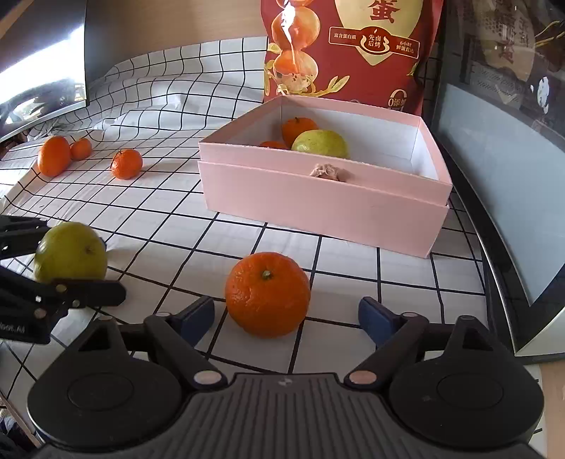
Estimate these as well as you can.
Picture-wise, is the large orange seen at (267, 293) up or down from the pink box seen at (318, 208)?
Down
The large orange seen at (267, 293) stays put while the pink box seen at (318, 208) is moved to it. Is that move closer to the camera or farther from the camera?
Closer
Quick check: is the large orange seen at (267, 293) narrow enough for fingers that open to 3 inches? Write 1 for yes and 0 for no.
1
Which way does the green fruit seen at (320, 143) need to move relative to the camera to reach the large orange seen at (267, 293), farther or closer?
Closer
